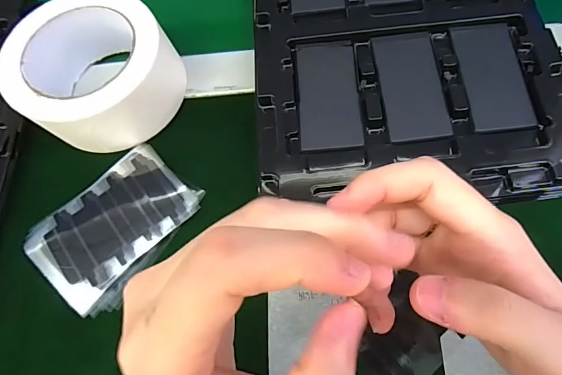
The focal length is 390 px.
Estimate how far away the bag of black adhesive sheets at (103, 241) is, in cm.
28.2
